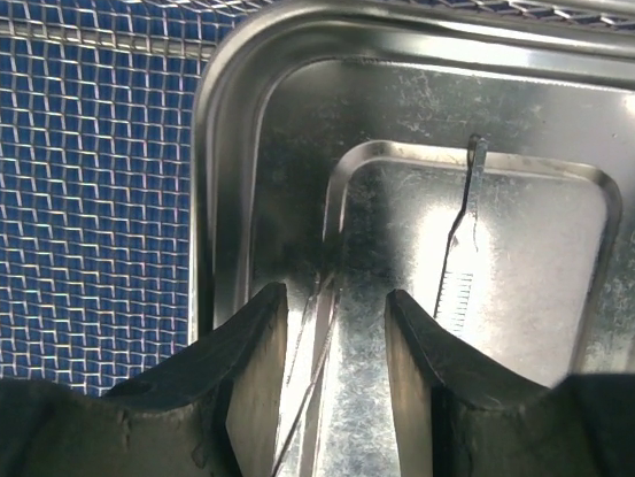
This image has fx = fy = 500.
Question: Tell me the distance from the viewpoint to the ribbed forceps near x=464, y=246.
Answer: About 16.0 cm.

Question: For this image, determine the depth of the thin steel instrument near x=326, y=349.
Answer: About 17.2 cm.

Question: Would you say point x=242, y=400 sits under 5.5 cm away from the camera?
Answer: Nope.

